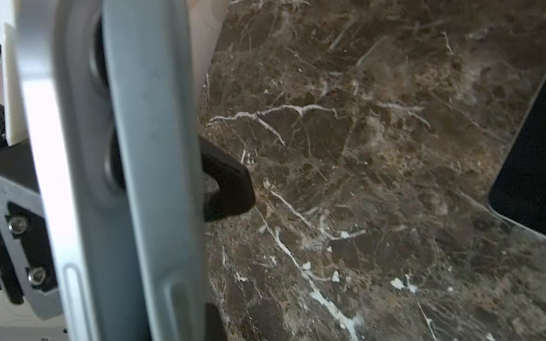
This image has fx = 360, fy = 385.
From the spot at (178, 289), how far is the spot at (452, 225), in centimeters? About 29.9 centimeters, straight-line.
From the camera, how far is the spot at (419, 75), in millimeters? Looks like 362 millimeters.
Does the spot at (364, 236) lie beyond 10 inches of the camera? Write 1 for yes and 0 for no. 1
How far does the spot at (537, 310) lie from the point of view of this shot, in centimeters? It's about 27.8 centimeters away.
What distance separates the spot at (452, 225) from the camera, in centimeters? It's 32.2 centimeters away.
